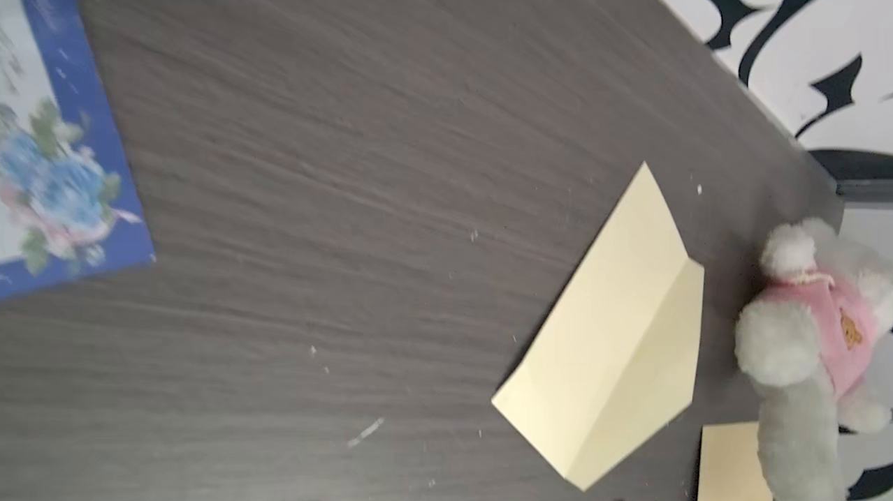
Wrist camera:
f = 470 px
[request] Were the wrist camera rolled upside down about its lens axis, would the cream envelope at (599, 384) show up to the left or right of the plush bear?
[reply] right
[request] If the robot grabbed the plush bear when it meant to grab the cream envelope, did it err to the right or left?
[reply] right
